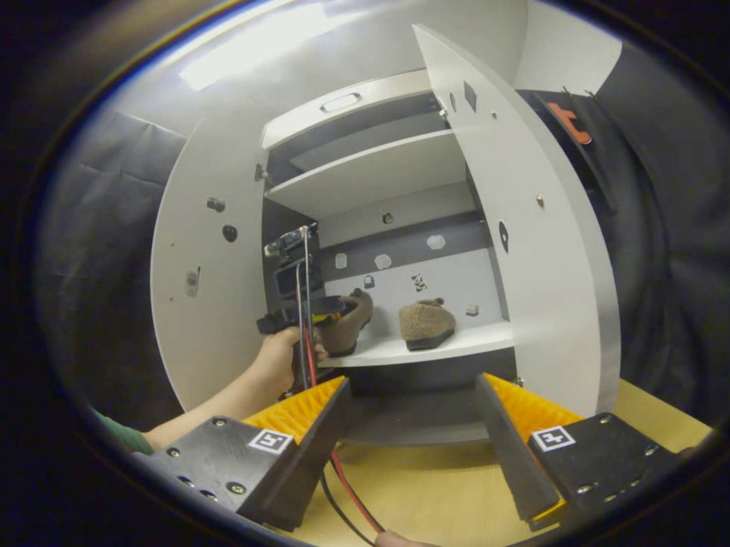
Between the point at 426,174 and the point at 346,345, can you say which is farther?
the point at 426,174

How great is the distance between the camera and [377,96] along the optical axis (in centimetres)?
47.3

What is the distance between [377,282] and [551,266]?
0.582 meters

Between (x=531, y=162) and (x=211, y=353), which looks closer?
(x=531, y=162)

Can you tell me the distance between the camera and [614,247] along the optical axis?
480 millimetres

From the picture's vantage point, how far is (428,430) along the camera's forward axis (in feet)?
1.171

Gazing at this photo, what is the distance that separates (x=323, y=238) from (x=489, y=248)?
1.695ft

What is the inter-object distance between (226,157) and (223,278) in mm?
307

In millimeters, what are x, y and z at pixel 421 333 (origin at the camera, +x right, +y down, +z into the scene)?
(90, 112, 378)

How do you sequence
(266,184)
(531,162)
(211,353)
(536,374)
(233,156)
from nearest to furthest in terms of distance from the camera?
(531,162), (536,374), (211,353), (233,156), (266,184)

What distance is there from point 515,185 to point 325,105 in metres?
0.633

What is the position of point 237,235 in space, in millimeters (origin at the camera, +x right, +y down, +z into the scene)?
(-274, -91, 463)

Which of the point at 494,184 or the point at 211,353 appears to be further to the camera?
the point at 211,353

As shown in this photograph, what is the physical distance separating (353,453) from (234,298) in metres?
0.487

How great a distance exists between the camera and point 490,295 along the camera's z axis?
0.571m

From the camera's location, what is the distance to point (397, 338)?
1.981 ft

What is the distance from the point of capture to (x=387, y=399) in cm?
56.1

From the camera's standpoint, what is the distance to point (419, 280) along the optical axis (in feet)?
2.154

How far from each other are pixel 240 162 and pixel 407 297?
601 mm

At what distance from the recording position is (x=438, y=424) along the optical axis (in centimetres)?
37.2

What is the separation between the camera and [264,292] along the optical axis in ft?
1.669

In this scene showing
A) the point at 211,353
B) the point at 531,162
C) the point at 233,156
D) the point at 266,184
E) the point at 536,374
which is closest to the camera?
the point at 531,162

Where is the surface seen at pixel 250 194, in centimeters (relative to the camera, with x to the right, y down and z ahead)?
(-28.2, -21.0, 51.4)
